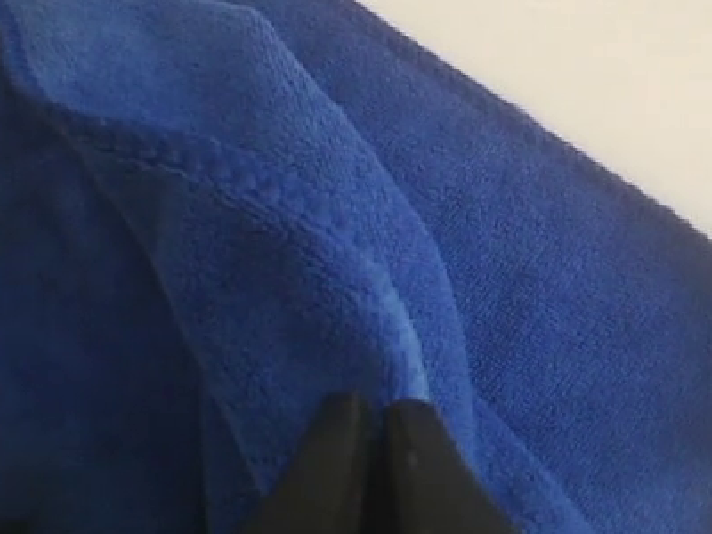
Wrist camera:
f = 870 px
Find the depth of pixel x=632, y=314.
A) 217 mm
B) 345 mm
A
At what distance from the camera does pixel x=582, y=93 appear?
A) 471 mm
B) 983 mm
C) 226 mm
C
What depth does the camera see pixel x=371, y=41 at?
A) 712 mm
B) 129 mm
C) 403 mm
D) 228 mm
D
